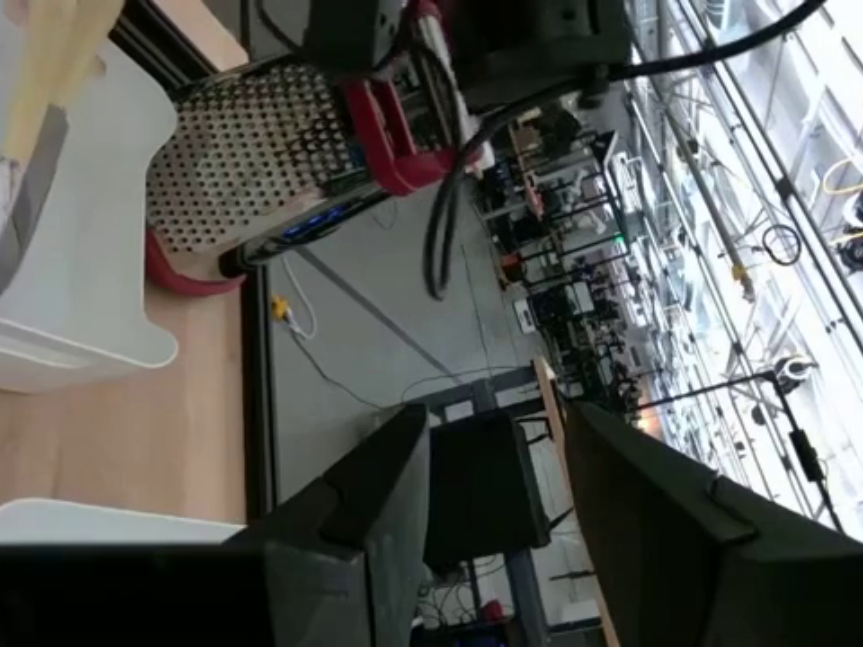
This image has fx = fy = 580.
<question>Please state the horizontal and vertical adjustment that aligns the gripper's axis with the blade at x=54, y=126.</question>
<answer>left by 8.5 inches and up by 1.9 inches</answer>
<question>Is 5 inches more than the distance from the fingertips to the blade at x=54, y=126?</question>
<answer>no</answer>
